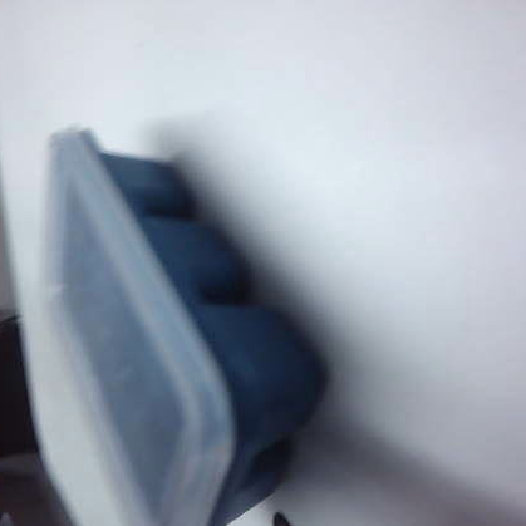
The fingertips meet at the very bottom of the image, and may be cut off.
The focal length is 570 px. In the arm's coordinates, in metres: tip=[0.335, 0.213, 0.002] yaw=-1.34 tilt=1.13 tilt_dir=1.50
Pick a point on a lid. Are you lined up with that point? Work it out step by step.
Lid: at (123, 377)
Where the gripper would land if it went straight down: (396, 448)
Offset right in the picture: about -0.060 m
Offset up in the picture: about -0.001 m
Picture right, in the arm's axes = (cos(yaw), sin(yaw)) = (cos(-1.34), sin(-1.34)) = (0.229, -0.973)
Picture up, in the arm's axes = (-sin(yaw), cos(yaw)) = (0.973, 0.229)
Move = offset right * picture right + offset up * picture up = -0.060 * (0.229, -0.973) + (-0.001) * (0.973, 0.229) = (-0.015, 0.058) m
Goal = tip + move = (0.335, 0.213) + (-0.015, 0.058) = (0.320, 0.271) m
Length of the move = sqrt((-0.015)^2 + 0.058^2) = 0.060 m
Lined up (within 0.02 m)? 0.060 >= 0.02, so no
